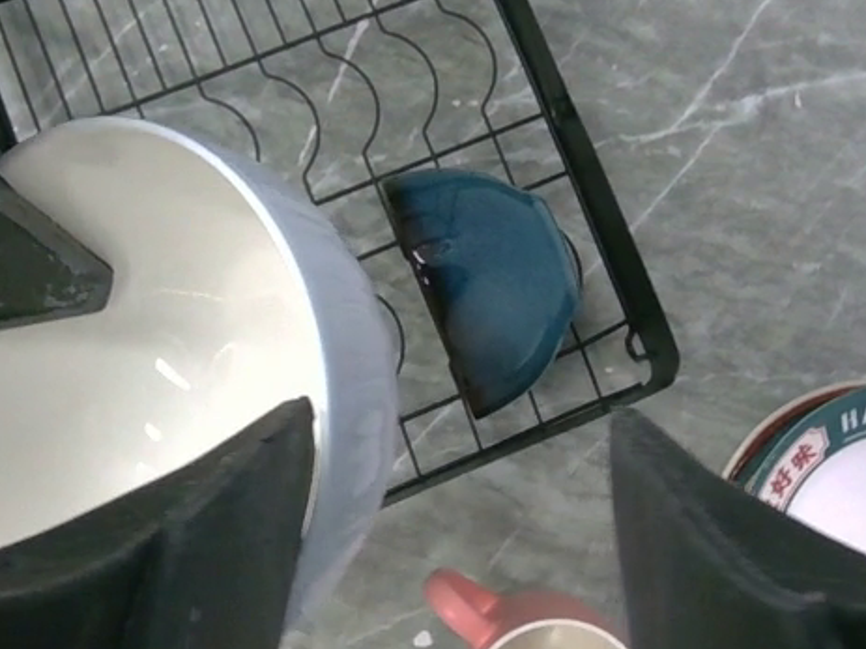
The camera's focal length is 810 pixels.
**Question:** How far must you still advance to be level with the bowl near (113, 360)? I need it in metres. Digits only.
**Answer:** 0.044

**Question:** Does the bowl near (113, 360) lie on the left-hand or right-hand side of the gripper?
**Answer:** left

